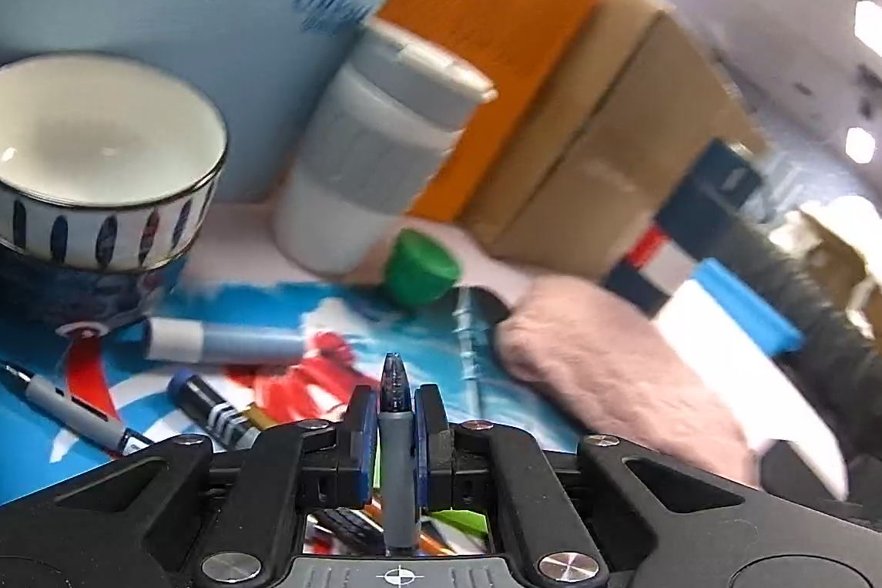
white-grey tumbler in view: yes
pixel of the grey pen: (65, 405)
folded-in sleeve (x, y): folded-in sleeve not visible
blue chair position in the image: can't see any blue chair
